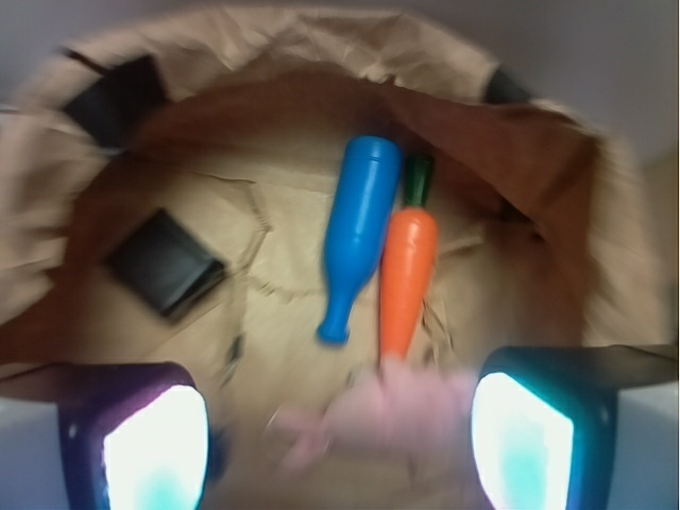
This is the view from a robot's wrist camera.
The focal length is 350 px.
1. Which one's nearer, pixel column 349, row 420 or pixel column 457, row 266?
pixel column 349, row 420
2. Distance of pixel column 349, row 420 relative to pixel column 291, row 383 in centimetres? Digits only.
3.5
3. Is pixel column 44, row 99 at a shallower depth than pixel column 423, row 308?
yes
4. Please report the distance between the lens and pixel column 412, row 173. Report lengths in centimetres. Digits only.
18.6
